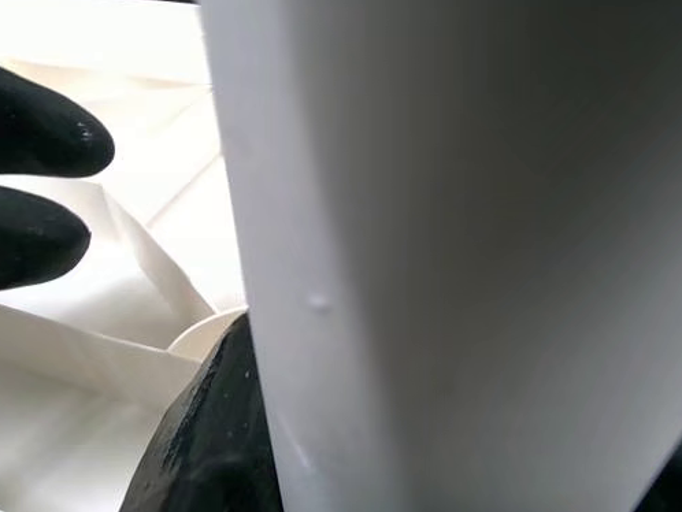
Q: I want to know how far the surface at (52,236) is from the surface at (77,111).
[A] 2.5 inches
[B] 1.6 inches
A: B
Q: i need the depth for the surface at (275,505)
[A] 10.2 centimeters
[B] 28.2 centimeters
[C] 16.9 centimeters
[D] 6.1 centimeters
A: D
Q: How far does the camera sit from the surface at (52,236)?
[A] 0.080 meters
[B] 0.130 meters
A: B
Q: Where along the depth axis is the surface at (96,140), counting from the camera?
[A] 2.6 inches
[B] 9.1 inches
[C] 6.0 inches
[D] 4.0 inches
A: C
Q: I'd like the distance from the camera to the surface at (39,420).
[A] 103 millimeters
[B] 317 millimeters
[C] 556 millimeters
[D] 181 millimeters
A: D
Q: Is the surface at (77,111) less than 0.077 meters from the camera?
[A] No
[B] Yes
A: A
